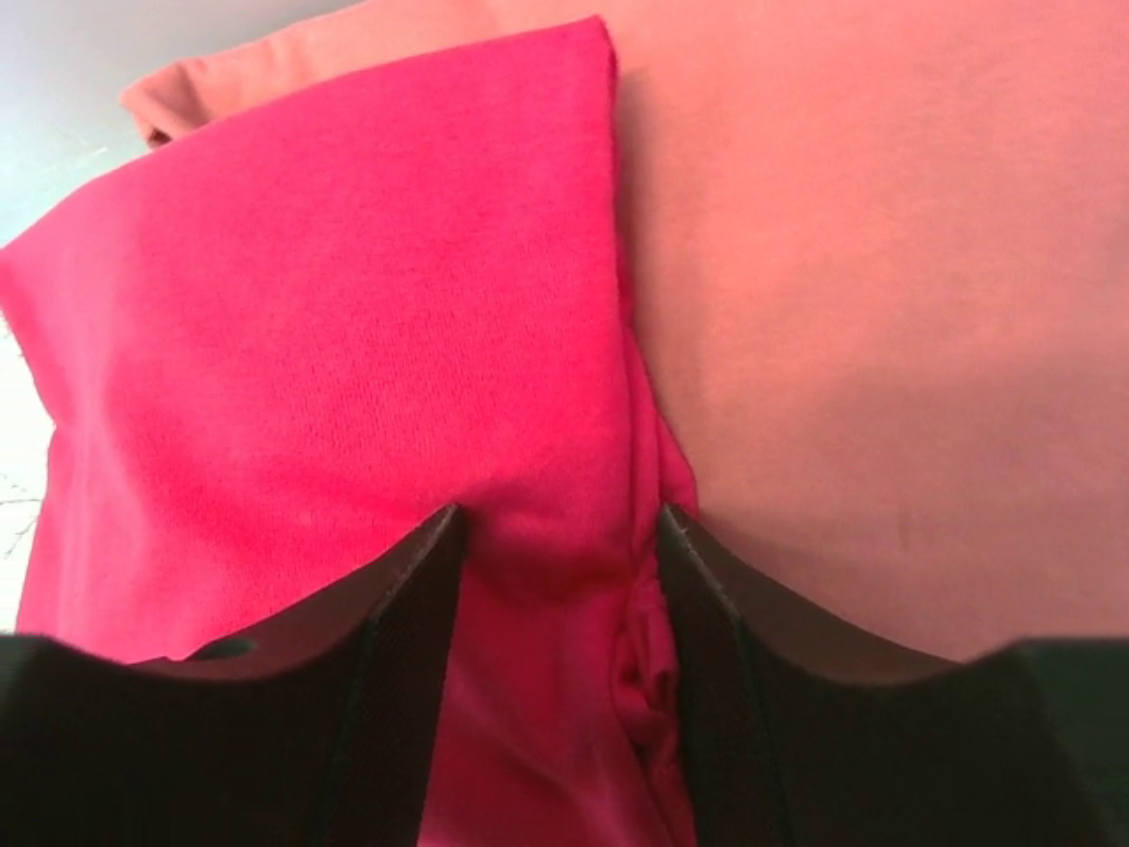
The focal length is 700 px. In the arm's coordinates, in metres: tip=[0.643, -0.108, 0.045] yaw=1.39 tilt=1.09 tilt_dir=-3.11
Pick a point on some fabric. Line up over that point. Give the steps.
Fabric: at (366, 330)
Spot straight below the gripper: (558, 520)
Offset right in the picture ≈ -0.025 m
Offset up in the picture ≈ 0.035 m
Picture right, in the arm's axes = (cos(yaw), sin(yaw)) = (cos(1.39), sin(1.39)) = (0.180, 0.984)
Picture up, in the arm's axes = (-sin(yaw), cos(yaw)) = (-0.984, 0.180)
Move = offset right × picture right + offset up × picture up = -0.025 × (0.180, 0.984) + 0.035 × (-0.984, 0.180) = (-0.039, -0.018) m
Target = tip + move = (0.643, -0.108) + (-0.039, -0.018) = (0.604, -0.126) m
Distance to move = √((-0.039)² + (-0.018)²) = 0.043 m
Lined up to begin with (within 0.02 m)? 0.043 ≥ 0.02, so no
